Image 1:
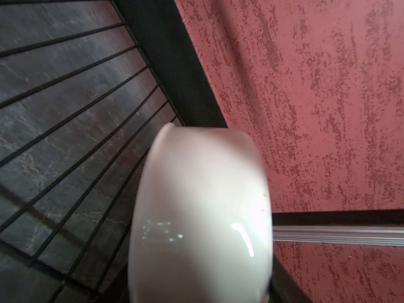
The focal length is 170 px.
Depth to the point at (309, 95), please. Roughly 333 mm from the viewpoint.
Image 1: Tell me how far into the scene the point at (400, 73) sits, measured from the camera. Somewhere near 279 mm.
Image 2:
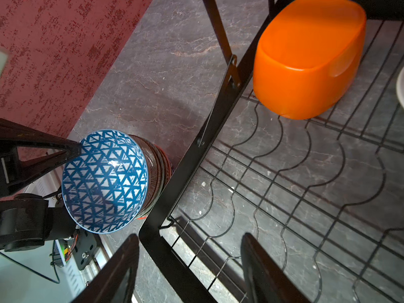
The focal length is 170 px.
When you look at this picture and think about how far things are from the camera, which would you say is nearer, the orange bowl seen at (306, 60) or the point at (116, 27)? The closer one is the orange bowl seen at (306, 60).
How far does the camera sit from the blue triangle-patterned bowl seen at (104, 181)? The depth is 235 mm.
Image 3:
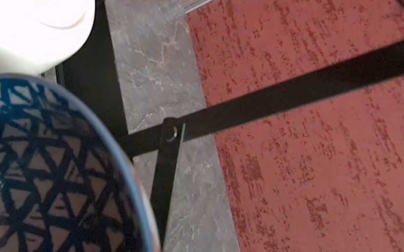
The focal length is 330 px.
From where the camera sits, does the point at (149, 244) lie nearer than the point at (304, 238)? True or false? True
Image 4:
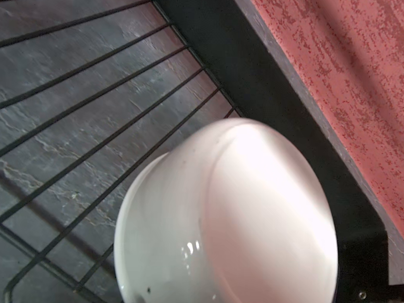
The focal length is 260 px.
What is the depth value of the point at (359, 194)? Around 190 mm.
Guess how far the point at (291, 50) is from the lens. 373 mm.
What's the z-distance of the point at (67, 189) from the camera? 144 mm.
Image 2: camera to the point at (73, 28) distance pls Roughly 446 mm.
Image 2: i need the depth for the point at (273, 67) Approximately 194 mm.
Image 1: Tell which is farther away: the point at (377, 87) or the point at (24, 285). I think the point at (377, 87).
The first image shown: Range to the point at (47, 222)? It's roughly 92 mm from the lens.
